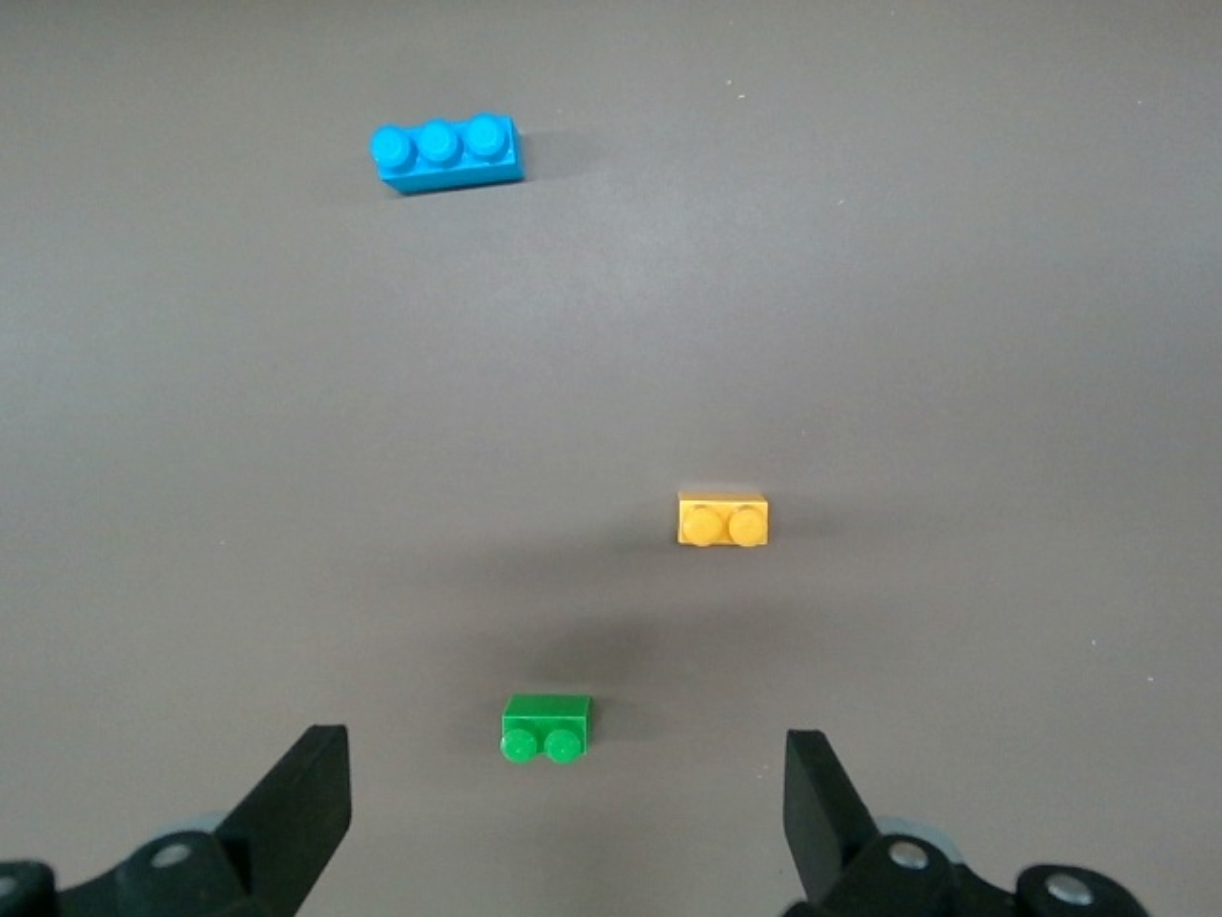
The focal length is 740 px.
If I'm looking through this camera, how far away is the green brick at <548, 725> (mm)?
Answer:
Its depth is about 544 millimetres.
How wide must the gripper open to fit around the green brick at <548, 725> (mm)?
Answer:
Something like 63 millimetres.
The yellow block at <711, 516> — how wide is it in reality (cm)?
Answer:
It's about 3.6 centimetres across.
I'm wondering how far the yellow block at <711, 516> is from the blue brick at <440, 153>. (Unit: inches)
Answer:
Straight line: 11.9 inches.
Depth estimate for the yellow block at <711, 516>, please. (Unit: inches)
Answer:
Its depth is about 20.2 inches.
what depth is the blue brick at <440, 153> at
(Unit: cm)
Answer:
48.2 centimetres from the camera.
